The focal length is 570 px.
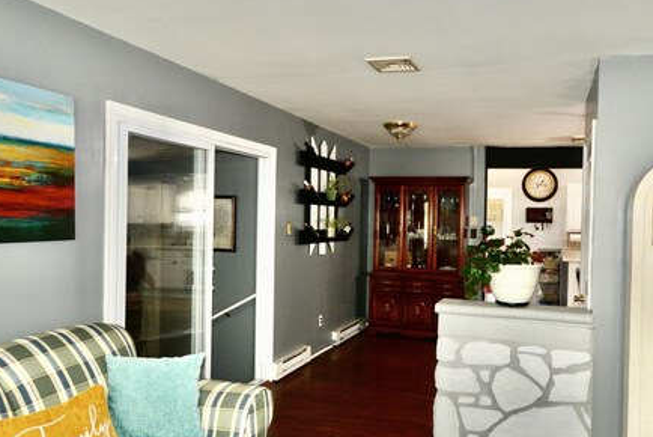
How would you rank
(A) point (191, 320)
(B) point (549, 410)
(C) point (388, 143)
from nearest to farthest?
(B) point (549, 410) < (A) point (191, 320) < (C) point (388, 143)

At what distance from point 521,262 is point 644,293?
0.76 metres

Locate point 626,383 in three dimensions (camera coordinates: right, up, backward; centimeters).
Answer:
(156, -86, -283)

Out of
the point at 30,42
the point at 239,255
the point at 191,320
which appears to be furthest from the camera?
the point at 239,255

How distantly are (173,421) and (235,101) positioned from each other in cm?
244

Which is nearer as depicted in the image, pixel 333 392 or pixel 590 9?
pixel 590 9

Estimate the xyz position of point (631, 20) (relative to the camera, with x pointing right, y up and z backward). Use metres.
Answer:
(1.38, 0.90, -2.46)

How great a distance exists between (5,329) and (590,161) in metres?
3.31

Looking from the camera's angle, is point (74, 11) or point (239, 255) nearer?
point (74, 11)

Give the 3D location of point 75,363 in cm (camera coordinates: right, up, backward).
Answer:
(-106, -62, -252)

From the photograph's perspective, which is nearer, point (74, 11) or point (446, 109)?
point (74, 11)

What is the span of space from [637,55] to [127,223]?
2977 mm

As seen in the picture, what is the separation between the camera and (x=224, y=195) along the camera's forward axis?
4983 millimetres

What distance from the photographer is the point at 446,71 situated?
11.4 feet

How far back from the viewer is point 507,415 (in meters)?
3.28

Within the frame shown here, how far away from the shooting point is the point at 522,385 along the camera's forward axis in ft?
10.6

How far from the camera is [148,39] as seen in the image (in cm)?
312

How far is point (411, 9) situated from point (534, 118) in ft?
9.15

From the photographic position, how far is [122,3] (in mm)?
2609

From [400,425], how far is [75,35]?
3087 millimetres

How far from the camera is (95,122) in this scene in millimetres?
3004

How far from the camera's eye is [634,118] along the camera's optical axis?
2.97 metres

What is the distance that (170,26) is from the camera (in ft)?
9.44
